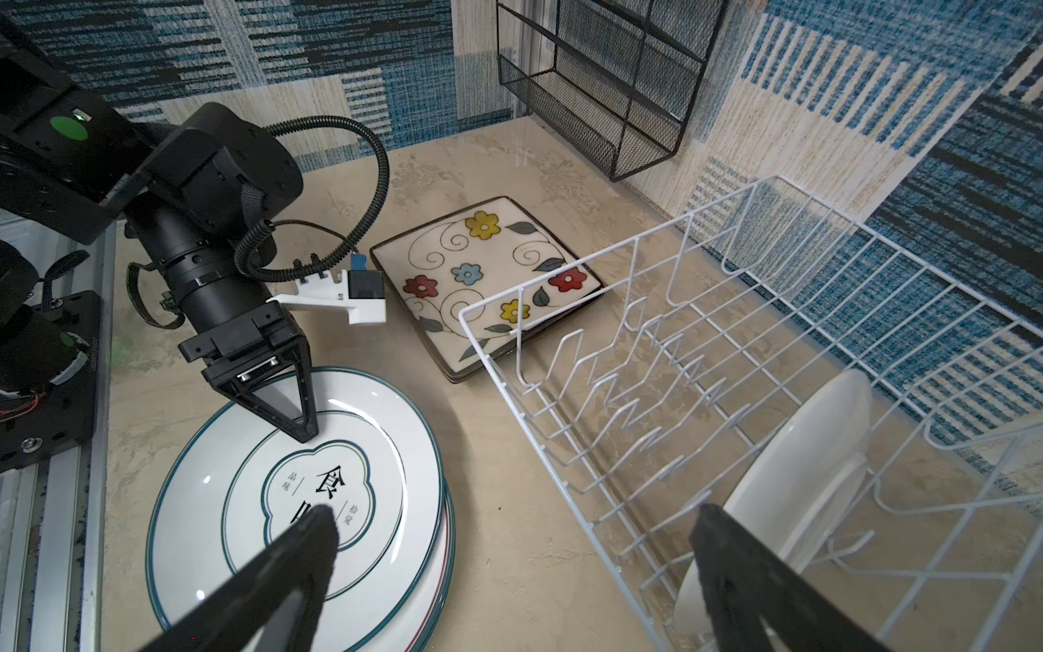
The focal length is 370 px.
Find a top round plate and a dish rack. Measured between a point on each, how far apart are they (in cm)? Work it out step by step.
Top round plate: at (247, 478), depth ~ 31.0 cm
Dish rack: at (766, 300), depth ~ 49.2 cm
Gap across the image ~ 58.4 cm
Depth gap = 49.2 - 31.0 = 18.2 cm
Total distance = sqrt(gap across the image**2 + depth gap**2) = sqrt(58.4**2 + 18.2**2) = 61.2 cm
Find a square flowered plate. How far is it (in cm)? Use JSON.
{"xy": [465, 256], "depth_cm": 47.3}
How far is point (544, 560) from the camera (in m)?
0.313
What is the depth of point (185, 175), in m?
0.243
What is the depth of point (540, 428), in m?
0.380
